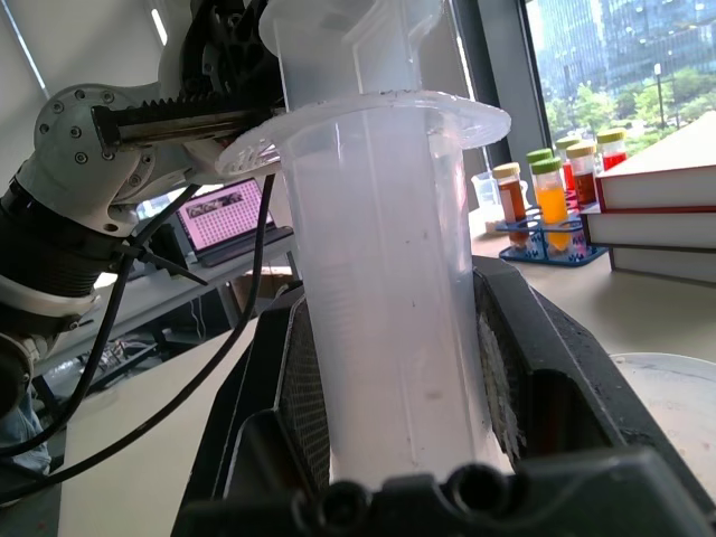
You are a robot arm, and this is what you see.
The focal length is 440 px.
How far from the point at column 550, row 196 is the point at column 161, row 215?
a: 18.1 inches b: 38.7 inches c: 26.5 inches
a: 18.1 inches
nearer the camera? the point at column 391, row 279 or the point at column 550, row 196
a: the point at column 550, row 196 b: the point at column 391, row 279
b: the point at column 391, row 279
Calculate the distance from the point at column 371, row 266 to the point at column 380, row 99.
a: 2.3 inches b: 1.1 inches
b: 1.1 inches
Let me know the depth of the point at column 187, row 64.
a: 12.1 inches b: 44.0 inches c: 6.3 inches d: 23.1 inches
c: 6.3 inches
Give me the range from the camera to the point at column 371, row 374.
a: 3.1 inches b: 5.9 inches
a: 3.1 inches
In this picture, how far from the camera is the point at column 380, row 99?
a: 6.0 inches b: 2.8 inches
b: 2.8 inches
